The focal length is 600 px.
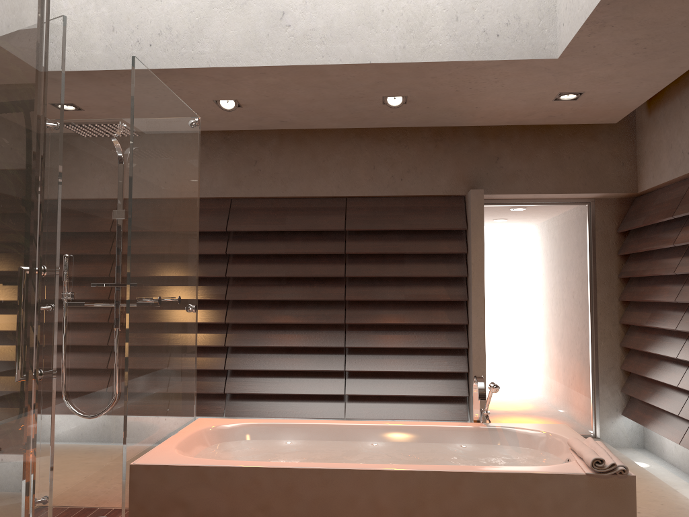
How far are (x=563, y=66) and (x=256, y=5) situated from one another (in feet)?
5.94

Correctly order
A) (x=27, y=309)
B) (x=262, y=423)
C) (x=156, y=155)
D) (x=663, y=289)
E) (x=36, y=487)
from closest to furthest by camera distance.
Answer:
(x=27, y=309) < (x=36, y=487) < (x=156, y=155) < (x=262, y=423) < (x=663, y=289)

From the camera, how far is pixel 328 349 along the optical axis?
16.0ft

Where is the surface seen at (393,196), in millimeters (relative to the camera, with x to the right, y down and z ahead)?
(405, -517, 4953)

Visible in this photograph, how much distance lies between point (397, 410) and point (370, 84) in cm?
254

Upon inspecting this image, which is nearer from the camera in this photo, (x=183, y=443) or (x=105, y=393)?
(x=183, y=443)

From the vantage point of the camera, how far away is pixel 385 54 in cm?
339

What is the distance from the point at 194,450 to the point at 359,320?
2.14 metres

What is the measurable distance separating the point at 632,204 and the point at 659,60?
191 centimetres

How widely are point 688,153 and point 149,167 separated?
3.43 meters

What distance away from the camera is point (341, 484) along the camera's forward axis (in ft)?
7.77

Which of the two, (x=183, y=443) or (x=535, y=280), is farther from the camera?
(x=535, y=280)

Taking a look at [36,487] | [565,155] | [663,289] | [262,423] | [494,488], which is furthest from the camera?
[565,155]

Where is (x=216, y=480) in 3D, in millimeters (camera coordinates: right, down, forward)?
(-516, 893, 2403)

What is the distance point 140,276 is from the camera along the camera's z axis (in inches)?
102

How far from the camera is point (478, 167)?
192 inches

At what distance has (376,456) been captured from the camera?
9.36 ft

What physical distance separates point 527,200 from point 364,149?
146 cm

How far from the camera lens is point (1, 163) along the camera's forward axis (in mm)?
841

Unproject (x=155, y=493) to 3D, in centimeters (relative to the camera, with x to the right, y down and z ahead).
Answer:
(-77, 95, 242)

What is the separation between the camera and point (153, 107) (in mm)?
2724

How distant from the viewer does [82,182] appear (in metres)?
3.44

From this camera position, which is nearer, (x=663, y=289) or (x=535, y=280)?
(x=663, y=289)
